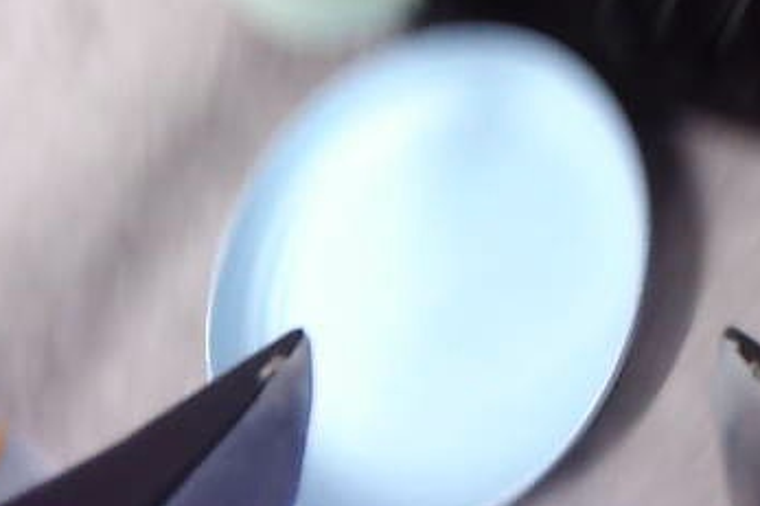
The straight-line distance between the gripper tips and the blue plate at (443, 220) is 280mm.
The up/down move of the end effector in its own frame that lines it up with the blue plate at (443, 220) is 99mm down.
